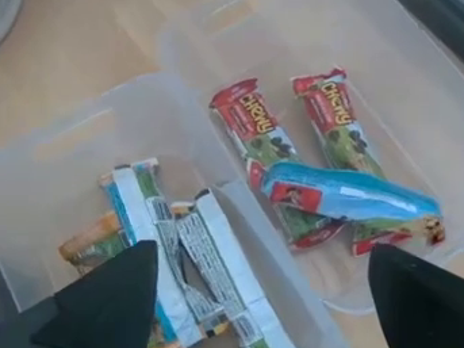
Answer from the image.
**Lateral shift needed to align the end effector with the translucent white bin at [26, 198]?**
left 0.142 m

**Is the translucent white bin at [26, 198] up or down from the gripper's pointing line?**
down

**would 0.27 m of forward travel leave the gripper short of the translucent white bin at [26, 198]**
no

